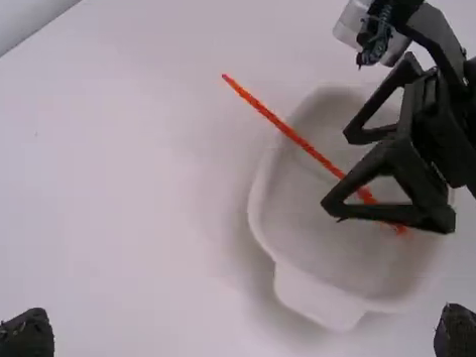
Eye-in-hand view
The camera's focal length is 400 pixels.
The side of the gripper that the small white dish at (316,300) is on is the right.
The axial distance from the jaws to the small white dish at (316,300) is 12 centimetres.
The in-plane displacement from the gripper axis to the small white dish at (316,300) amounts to 5 centimetres right and 10 centimetres down.
